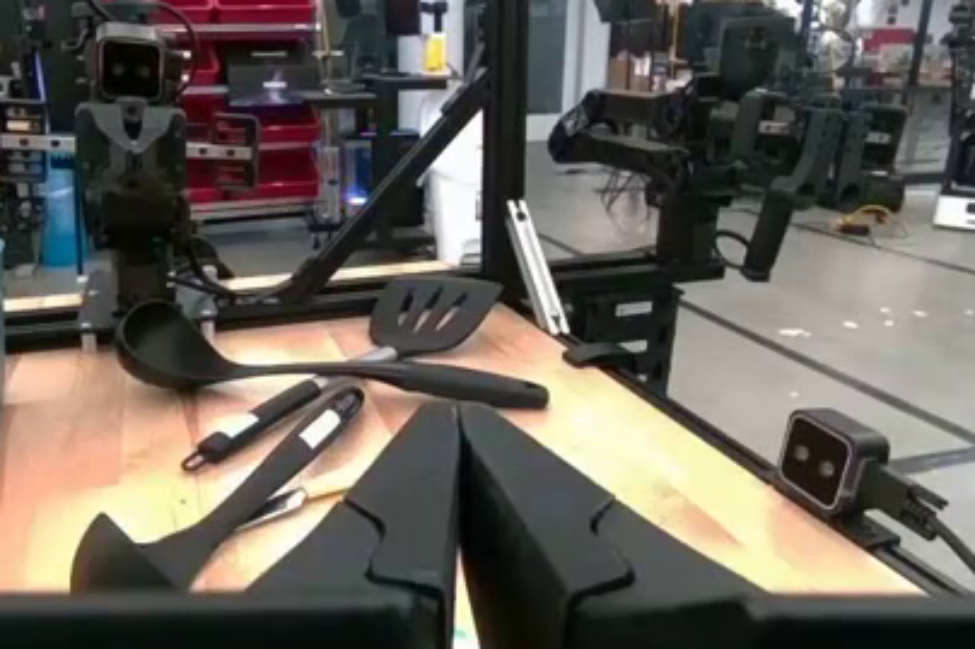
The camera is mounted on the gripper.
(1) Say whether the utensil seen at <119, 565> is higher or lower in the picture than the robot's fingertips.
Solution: Lower.
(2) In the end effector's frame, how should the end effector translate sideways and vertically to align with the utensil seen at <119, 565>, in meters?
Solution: Left: 0.110 m and down: 0.135 m.
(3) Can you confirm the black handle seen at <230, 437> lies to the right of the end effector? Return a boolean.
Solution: False
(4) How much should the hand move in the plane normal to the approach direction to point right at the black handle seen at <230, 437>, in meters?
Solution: Left: 0.114 m and down: 0.201 m.
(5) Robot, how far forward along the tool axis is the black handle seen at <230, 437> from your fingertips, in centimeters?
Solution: 36.0 cm.
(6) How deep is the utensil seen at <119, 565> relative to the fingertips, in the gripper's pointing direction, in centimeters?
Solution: 14.4 cm.
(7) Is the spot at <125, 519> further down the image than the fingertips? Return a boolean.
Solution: True.
